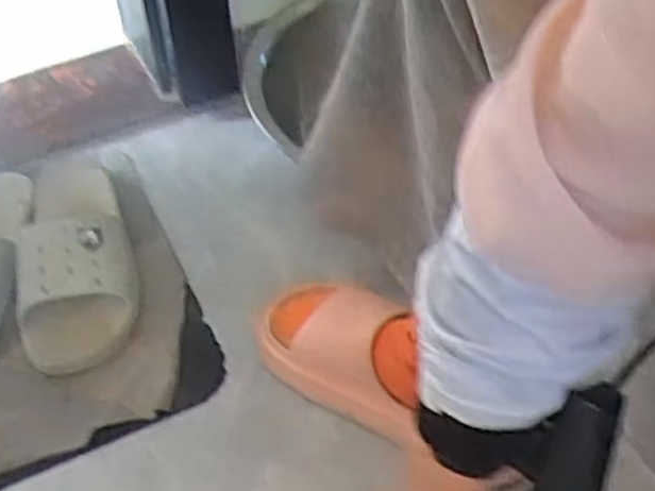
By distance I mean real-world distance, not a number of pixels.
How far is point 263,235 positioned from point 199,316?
4.88 inches

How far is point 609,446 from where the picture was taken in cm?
41.7

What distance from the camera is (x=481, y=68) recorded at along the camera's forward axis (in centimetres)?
45.5

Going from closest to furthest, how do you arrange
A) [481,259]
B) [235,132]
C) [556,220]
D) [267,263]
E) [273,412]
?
[556,220], [481,259], [273,412], [267,263], [235,132]

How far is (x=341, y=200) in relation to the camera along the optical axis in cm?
60.9

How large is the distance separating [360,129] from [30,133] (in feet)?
1.767

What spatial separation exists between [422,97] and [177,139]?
20.37 inches

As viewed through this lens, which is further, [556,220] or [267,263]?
[267,263]

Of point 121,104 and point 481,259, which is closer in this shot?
point 481,259

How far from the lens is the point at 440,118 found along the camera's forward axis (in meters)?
0.494

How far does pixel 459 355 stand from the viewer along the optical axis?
394 mm

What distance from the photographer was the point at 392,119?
555 mm

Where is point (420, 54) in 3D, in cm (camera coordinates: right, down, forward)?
(5.4, -11.2, 48.5)

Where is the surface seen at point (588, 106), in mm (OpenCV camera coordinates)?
(93, -49, 294)

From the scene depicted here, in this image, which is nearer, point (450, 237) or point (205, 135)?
point (450, 237)

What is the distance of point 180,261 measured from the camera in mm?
850

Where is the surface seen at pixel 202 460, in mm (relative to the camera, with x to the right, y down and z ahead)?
(-105, 180, 695)

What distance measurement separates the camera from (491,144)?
0.332 m

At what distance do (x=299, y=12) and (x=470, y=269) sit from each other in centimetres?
65.7

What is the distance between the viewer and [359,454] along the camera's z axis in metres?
0.695

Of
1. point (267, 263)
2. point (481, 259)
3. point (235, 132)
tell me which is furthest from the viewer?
point (235, 132)

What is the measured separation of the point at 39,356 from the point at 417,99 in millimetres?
437
